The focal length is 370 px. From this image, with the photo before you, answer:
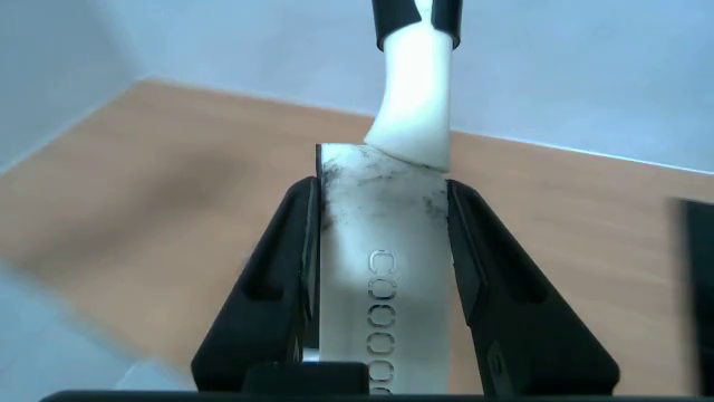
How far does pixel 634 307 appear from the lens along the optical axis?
42.0 centimetres

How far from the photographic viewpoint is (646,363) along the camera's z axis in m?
0.379

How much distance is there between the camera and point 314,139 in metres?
0.727

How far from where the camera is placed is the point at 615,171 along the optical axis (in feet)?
1.834

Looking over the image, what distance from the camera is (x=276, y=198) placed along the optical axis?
639 mm
